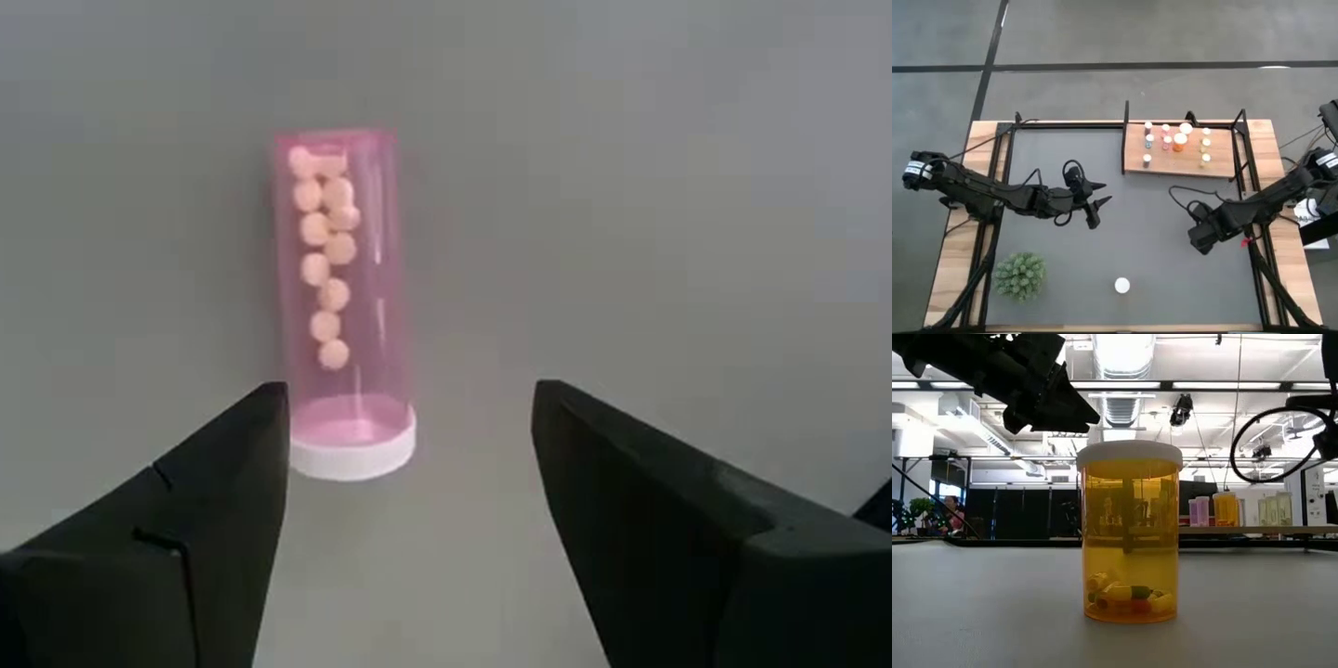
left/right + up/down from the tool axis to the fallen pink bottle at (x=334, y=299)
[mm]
That's 17mm left and 15mm up.

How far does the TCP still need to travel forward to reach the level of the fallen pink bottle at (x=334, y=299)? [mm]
About 18mm along the axis.

